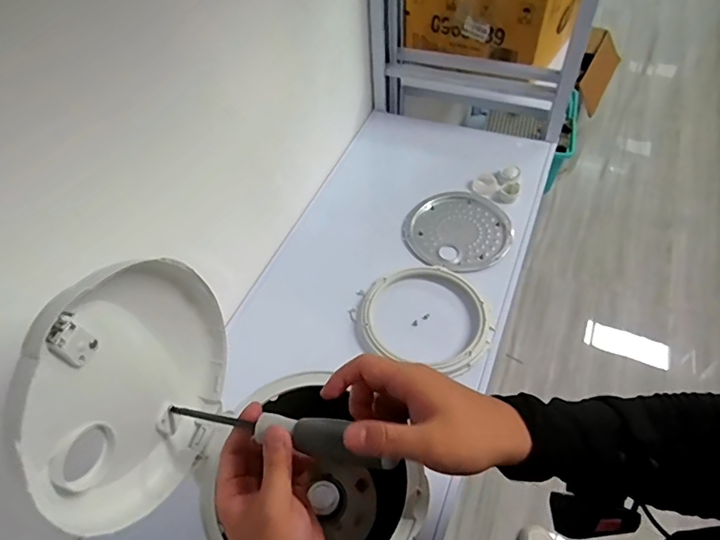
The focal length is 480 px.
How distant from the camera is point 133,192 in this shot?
0.659 meters

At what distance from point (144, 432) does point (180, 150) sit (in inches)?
16.64

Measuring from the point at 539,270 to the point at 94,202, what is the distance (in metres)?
1.716

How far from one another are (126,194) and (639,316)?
2046 millimetres

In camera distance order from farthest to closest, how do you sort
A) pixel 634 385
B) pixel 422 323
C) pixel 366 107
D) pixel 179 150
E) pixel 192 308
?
pixel 634 385, pixel 366 107, pixel 422 323, pixel 179 150, pixel 192 308

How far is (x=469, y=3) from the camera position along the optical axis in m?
1.073

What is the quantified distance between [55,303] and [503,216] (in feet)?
2.446

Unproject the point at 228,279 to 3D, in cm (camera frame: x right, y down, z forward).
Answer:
(-21.3, 1.5, 77.9)

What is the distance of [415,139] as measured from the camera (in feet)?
3.655

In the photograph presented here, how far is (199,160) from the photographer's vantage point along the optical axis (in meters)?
0.706

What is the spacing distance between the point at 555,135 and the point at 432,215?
0.361 metres

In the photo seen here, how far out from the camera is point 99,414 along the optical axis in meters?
0.366

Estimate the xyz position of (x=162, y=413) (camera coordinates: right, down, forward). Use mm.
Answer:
(-176, 128, 427)

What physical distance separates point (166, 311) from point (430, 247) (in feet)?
1.717

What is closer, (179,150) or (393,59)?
(179,150)

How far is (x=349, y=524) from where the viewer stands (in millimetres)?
519

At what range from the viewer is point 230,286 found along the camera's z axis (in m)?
0.782

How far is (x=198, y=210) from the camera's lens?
726 mm

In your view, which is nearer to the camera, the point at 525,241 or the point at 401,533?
the point at 401,533

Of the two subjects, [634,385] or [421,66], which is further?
[634,385]

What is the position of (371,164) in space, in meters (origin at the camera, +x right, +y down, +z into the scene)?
(0.026, -0.240, 1.100)

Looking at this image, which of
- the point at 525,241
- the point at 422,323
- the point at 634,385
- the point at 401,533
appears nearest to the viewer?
the point at 401,533

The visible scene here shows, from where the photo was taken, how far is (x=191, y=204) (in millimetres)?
718
